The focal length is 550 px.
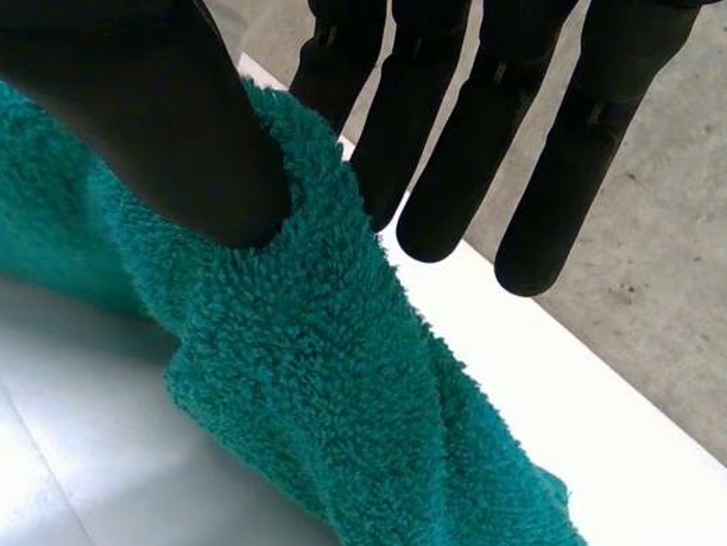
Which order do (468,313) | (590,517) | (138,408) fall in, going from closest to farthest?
(138,408) < (590,517) < (468,313)

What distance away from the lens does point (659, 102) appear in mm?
545

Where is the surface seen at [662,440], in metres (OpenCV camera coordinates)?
(0.274, 0.154, 0.503)

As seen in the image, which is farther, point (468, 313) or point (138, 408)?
point (468, 313)

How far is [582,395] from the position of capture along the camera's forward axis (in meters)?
0.487

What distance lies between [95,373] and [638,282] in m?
0.529

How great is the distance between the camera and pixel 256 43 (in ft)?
2.749

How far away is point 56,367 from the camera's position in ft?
0.683

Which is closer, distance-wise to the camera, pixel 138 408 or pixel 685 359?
pixel 138 408

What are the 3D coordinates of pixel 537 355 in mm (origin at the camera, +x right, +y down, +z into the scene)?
(161, 76, 507)

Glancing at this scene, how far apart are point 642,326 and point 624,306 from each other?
1.04 inches

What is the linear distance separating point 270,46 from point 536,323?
0.566 metres

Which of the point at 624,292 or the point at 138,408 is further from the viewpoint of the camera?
the point at 624,292

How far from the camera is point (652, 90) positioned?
547mm

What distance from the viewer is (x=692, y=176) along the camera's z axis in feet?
1.755

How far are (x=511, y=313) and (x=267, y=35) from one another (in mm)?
563

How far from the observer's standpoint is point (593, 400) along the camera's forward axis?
0.494 m

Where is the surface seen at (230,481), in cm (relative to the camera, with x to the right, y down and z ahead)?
(-5.1, 8.0, 20.8)

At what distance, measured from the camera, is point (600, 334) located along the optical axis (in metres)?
0.596

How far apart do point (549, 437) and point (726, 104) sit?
1.193 ft

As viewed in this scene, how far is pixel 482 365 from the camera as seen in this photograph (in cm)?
43.1

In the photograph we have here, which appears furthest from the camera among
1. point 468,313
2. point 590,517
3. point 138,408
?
point 468,313
